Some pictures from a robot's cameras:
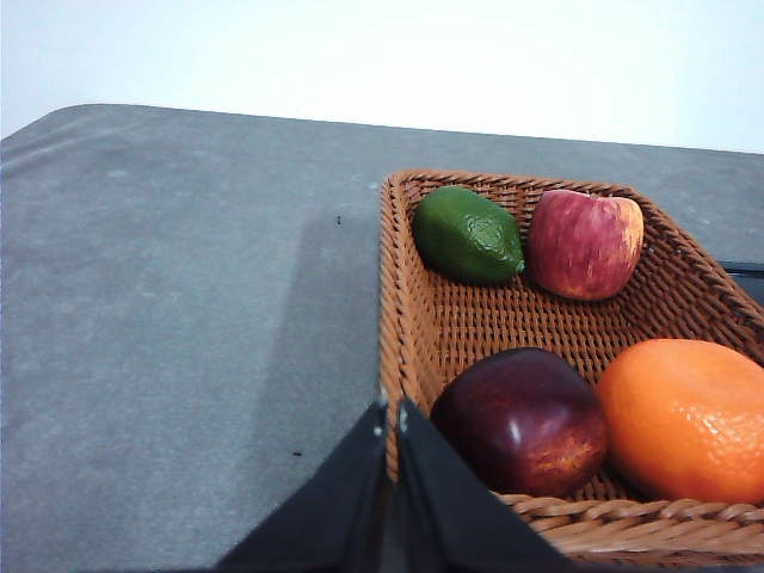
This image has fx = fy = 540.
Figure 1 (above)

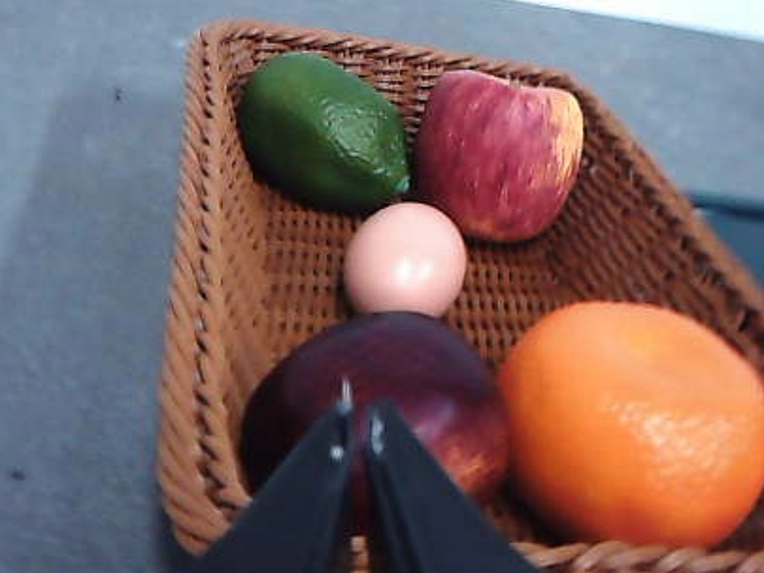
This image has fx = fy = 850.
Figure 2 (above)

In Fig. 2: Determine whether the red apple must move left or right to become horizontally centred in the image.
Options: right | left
left
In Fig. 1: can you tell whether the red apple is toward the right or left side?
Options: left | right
right
